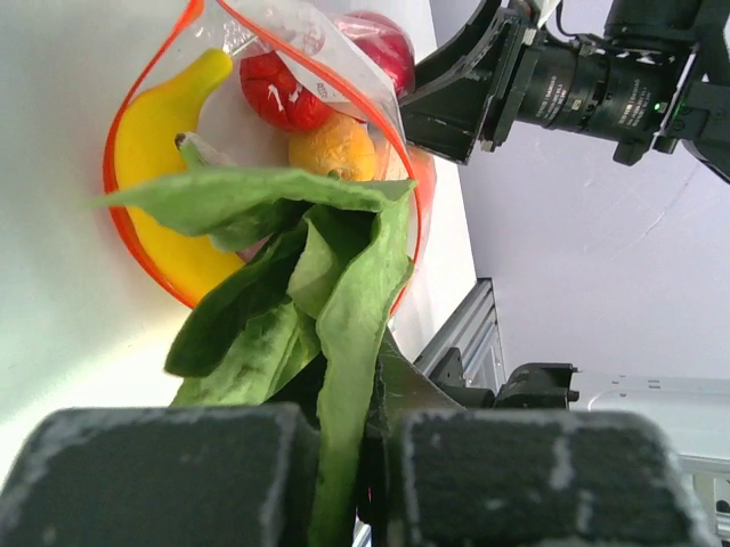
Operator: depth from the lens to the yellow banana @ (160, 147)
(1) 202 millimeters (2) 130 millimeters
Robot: 1
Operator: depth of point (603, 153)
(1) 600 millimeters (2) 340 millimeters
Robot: 1
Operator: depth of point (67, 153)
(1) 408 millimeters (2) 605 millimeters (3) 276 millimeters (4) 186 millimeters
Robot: 4
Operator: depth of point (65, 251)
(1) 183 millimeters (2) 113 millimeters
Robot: 1
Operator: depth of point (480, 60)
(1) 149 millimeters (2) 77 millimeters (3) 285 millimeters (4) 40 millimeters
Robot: 3
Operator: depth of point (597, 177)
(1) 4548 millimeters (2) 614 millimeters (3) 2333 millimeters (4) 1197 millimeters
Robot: 2
